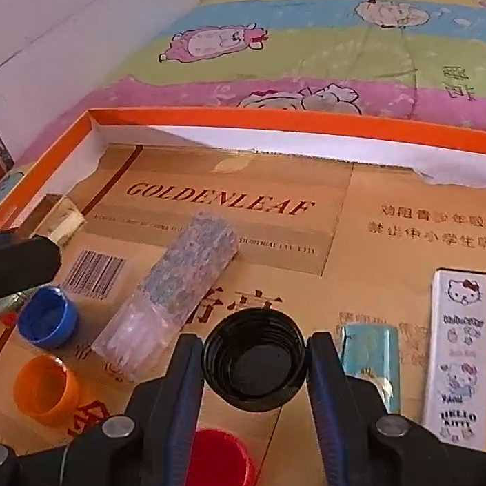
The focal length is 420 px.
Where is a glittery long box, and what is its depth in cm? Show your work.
Position in the image: (185, 279)
Opposite edges: (146, 276), (192, 312)
Size in the image = √((192 − 146)² + (312 − 276)²) = 58 px
Real size ≈ 2.5 cm
Distance from the camera = focal length × real size ÷ size in the image = 420 × 2.5 ÷ 58 = 18.1 cm
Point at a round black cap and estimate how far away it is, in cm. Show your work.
Position in the image: (254, 373)
Opposite edges: (254, 307), (254, 412)
Size in the image = 412 − 307 = 105 px
Real size ≈ 3.0 cm
Distance from the camera = focal length × real size ÷ size in the image = 420 × 3.0 ÷ 105 = 12.0 cm
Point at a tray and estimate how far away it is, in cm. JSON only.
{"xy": [330, 120], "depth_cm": 22.7}
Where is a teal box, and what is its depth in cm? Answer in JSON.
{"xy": [369, 353], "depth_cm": 14.7}
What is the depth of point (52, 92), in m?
0.361
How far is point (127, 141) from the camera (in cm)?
28.9
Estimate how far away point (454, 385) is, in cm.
13.3
